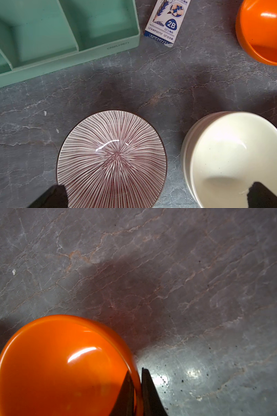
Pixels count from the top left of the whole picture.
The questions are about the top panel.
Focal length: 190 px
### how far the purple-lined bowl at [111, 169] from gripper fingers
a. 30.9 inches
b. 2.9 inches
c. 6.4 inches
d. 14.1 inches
c

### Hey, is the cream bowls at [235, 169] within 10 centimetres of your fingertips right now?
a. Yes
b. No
b

